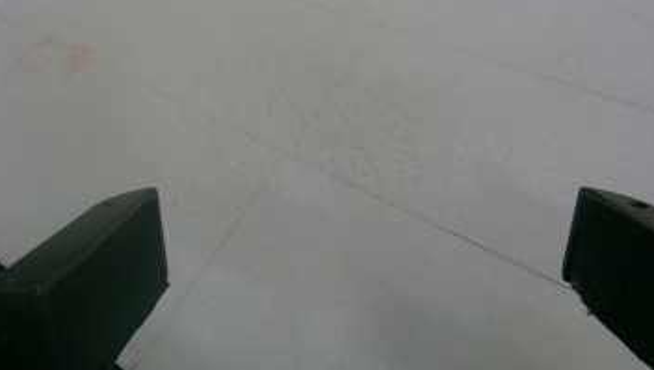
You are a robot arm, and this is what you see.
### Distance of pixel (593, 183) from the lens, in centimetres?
About 16.8 centimetres.

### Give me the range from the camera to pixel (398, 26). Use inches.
8.7 inches from the camera.

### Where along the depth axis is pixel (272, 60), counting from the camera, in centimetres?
22.1 centimetres or so.

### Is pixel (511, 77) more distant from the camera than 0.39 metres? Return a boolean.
false

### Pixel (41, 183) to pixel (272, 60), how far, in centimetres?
It's about 13.4 centimetres.

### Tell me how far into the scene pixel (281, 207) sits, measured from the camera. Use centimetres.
Maybe 18.1 centimetres.

